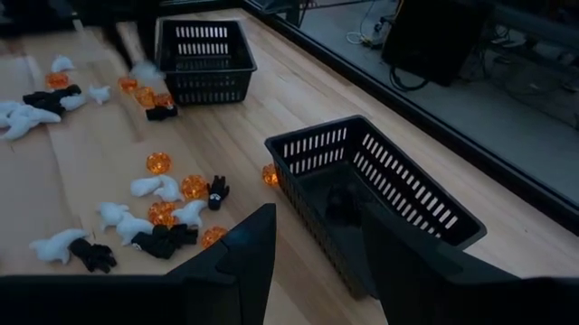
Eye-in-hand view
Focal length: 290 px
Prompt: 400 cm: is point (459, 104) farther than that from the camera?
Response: no

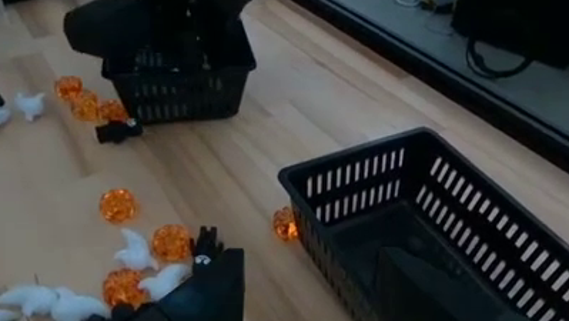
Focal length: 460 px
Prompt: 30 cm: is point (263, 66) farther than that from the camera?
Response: yes

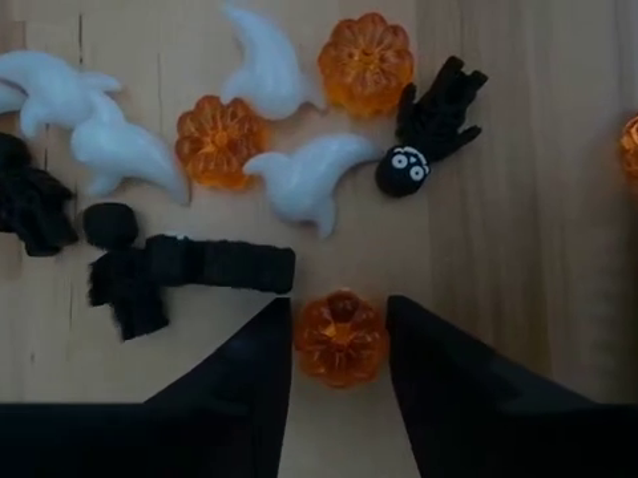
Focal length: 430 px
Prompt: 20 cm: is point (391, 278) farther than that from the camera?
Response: no

